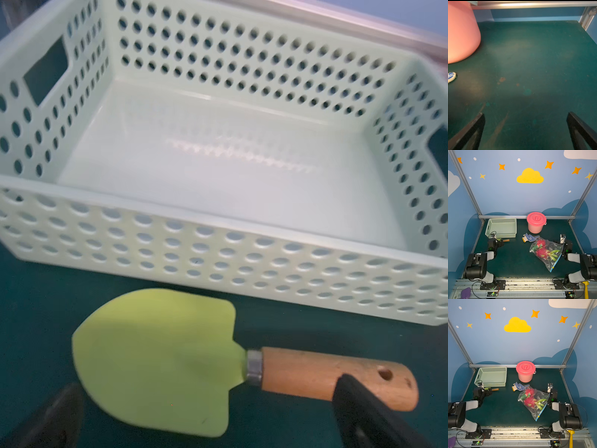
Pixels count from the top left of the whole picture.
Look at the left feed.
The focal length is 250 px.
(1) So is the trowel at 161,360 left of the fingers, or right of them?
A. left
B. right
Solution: A. left
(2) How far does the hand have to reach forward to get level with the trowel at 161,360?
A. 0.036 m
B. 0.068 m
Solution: A. 0.036 m
